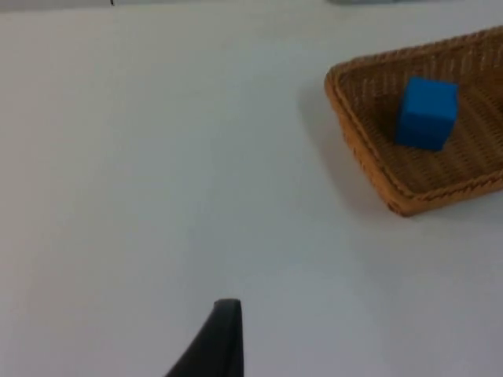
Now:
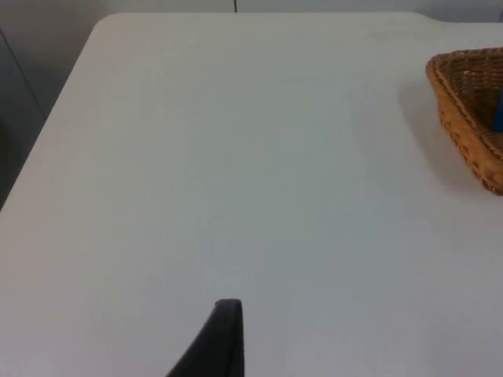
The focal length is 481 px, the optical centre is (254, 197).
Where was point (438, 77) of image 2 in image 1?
[338, 96]
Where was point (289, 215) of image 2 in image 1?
[196, 268]
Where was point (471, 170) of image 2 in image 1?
[377, 191]
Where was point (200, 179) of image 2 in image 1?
[91, 234]
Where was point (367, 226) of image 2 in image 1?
[278, 270]
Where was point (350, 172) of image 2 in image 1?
[256, 206]
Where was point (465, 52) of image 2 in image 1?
[364, 58]
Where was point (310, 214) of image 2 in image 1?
[218, 264]
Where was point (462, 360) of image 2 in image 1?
out of view
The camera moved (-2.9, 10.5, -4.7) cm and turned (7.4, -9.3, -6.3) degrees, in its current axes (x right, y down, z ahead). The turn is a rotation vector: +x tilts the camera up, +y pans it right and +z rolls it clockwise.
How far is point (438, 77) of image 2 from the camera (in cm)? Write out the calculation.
Same point in image 1: (338, 96)
Lens distortion: small
Corrected for the turn = (338, 96) rotated by (-7.4, 9.3, 6.3) degrees = (427, 171)
Disparity in y = 171 − 77 = 94 px
Pixels from centre = 171 − 197 = -26 px
Depth = (focal length × move down − pixels from centre × move ahead) / disparity = (481 × 10.5 − (-26) × (-4.7)) / 94 = (5050.5 − 122.2) / 94 = 4928.3 / 94 = 52.4 cm
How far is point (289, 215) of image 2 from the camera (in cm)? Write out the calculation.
Same point in image 1: (196, 268)
Lens distortion: small
Corrected for the turn = (196, 268) rotated by (-7.4, 9.3, 6.3) degrees = (263, 330)
Disparity in y = 330 − 215 = 115 px
Pixels from centre = 330 − 197 = 133 px
Depth = (focal length × move down − pixels from centre × move ahead) / disparity = (481 × 10.5 − 133 × (-4.7)) / 115 = (5050.5 − (-625.1)) / 115 = 5675.6 / 115 = 49.4 cm
